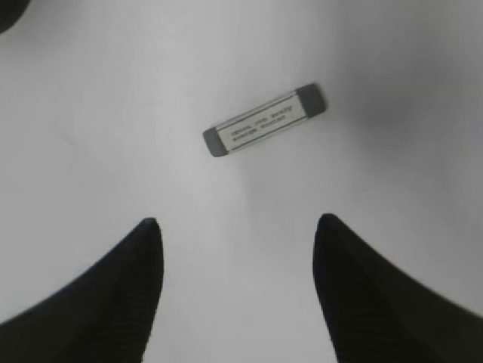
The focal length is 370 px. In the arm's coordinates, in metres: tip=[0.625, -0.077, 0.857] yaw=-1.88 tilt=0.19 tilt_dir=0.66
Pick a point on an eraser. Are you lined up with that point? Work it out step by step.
Eraser: at (266, 120)
Going straight down, the gripper lands at: (260, 169)
Offset right in the picture ≈ 0.003 m
Offset up in the picture ≈ 0.027 m
Picture right, in the arm's axes = (cos(yaw), sin(yaw)) = (cos(-1.88), sin(-1.88)) = (-0.304, -0.953)
Picture up, in the arm's axes = (-sin(yaw), cos(yaw)) = (0.953, -0.304)
Move = offset right × picture right + offset up × picture up = 0.003 × (-0.304, -0.953) + 0.027 × (0.953, -0.304) = (0.025, -0.011) m
Target = tip + move = (0.625, -0.077) + (0.025, -0.011) = (0.650, -0.088) m
Distance to move = √(0.025² + (-0.011)²) = 0.027 m
Lined up (within 0.02 m)? 0.027 ≥ 0.02, so no
